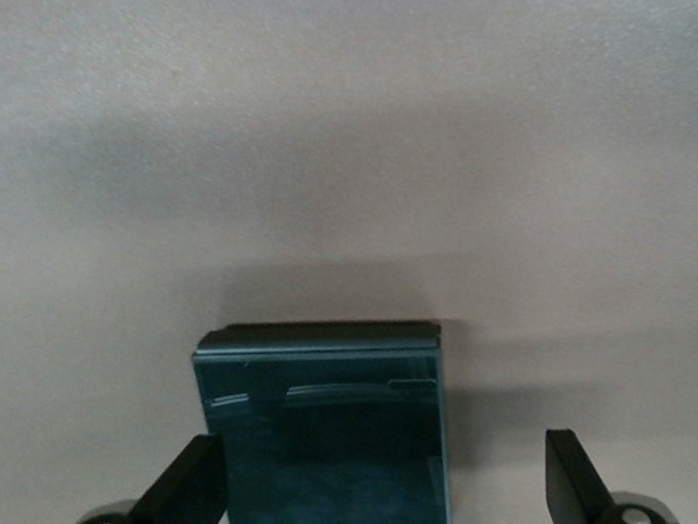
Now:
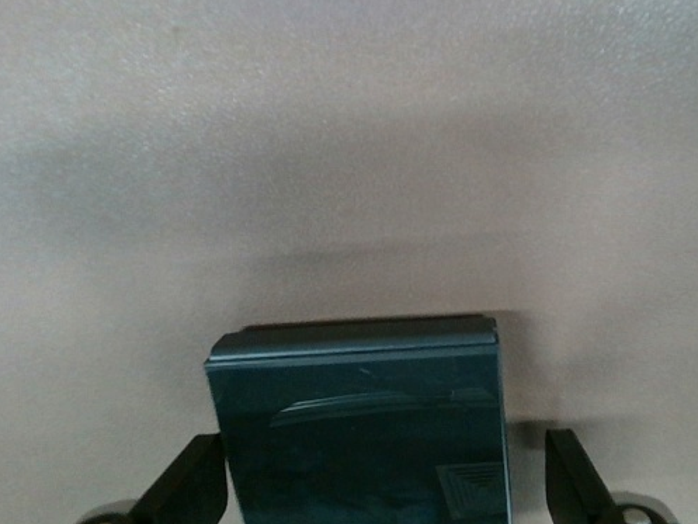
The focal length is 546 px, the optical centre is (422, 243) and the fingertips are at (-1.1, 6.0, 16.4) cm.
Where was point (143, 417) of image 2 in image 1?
[137, 399]
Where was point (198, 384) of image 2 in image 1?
[186, 373]
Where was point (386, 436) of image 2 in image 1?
[343, 419]
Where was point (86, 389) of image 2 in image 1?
[88, 374]
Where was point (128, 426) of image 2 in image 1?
[123, 407]
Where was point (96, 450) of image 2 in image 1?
[95, 427]
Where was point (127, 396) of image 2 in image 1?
[123, 381]
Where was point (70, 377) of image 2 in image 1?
[74, 362]
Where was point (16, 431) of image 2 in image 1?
[24, 408]
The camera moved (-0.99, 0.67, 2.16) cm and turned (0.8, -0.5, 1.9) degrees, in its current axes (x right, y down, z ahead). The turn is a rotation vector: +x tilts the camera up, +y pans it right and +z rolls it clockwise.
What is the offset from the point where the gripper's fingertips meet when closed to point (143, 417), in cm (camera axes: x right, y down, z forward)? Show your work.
Same point in image 1: (137, 399)
Lens distortion: small
Corrected for the turn = (137, 399) rotated by (-0.8, 0.5, -1.9) degrees = (147, 416)
Disparity in x = 147 - 143 = 4 px, too small to triangulate
Depth by eye ≈ 15.2 cm
Right of the camera = (x - centre x) * depth / focal length = (143 - 422) * 15.2 / 546 = -7.8 cm
Down from the camera = (y - centre y) * depth / focal length = (417 - 243) * 15.2 / 546 = 4.8 cm
Offset = (right, down, depth) - fingertips = (-7.8, 4.8, 15.2) - (-1.1, 6.0, 16.4) = (-6.7, -1.2, -1.2) cm
Would the fingertips close on that exact spot? no
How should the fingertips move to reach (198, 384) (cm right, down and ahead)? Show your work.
Same point in image 1: (186, 373)
Lens distortion: small
Corrected for the turn = (186, 373) rotated by (-0.8, 0.5, -1.9) degrees = (195, 388)
Disparity in y = 388 - 384 = 4 px, too small to triangulate
Depth by eye ≈ 14.7 cm
Right of the camera = (x - centre x) * depth / focal length = (198 - 422) * 14.7 / 546 = -6.0 cm
Down from the camera = (y - centre y) * depth / focal length = (384 - 243) * 14.7 / 546 = 3.8 cm
Offset = (right, down, depth) - fingertips = (-6.0, 3.8, 14.7) - (-1.1, 6.0, 16.4) = (-4.9, -2.2, -1.7) cm
Would the fingertips close on that exact spot? no
